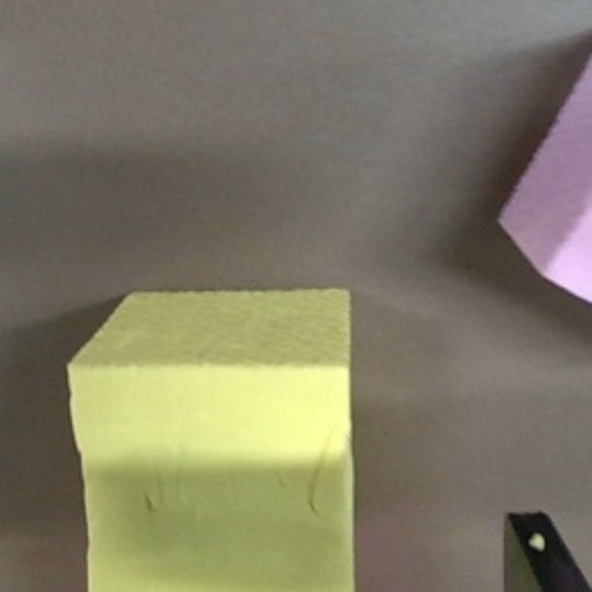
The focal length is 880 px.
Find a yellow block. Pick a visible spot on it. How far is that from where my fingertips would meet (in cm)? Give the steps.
Where the fingertips would meet: at (250, 528), depth ~ 16.4 cm
Yellow block: at (209, 396), depth ~ 17.9 cm
Forward = object depth - fingertip depth = 17.9 - 16.4 = 1.5 cm
Right of the fingertips ~ -0.9 cm
Down from the fingertips ~ -2.2 cm
Distance = sqrt(forward**2 + right**2 + down**2) = sqrt(1.5**2 + (-0.9)**2 + (-2.2)**2) = 2.8 cm
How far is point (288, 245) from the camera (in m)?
0.235
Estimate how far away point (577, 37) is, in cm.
22.2
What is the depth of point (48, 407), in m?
0.247
